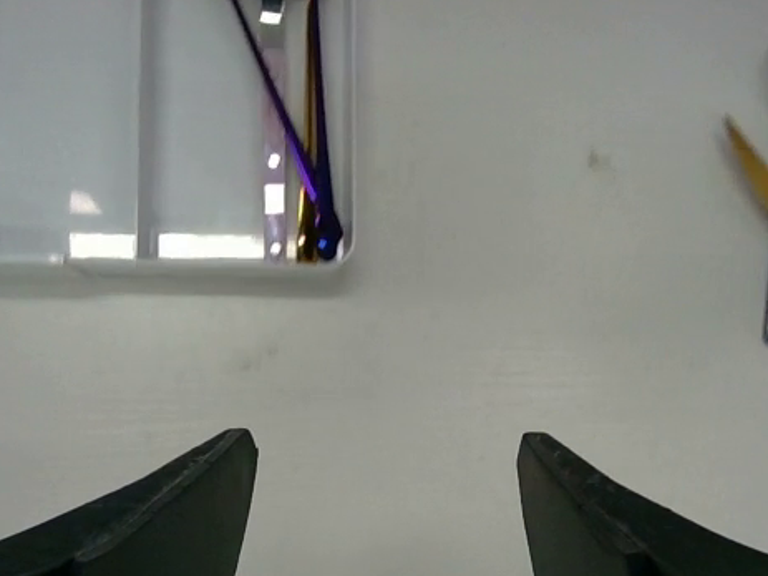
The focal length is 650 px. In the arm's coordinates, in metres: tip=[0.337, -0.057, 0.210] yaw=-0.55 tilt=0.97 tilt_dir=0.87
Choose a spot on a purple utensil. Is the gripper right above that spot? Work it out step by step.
Purple utensil: at (277, 112)
Going straight down, the gripper lands at: (317, 428)
Gap right in the picture ≈ -0.025 m
Gap up in the picture ≈ 0.164 m
Picture right, in the arm's axes = (cos(yaw), sin(yaw)) = (cos(-0.55), sin(-0.55)) = (0.853, -0.523)
Picture up, in the arm's axes = (-sin(yaw), cos(yaw)) = (0.523, 0.853)
Move = gap right × picture right + gap up × picture up = -0.025 × (0.853, -0.523) + 0.164 × (0.523, 0.853) = (0.064, 0.153) m
Goal = tip + move = (0.337, -0.057) + (0.064, 0.153) = (0.401, 0.096) m
Length of the move = √(0.064² + 0.153²) = 0.166 m
Lined up (within 0.02 m)? 0.166 ≥ 0.02, so no
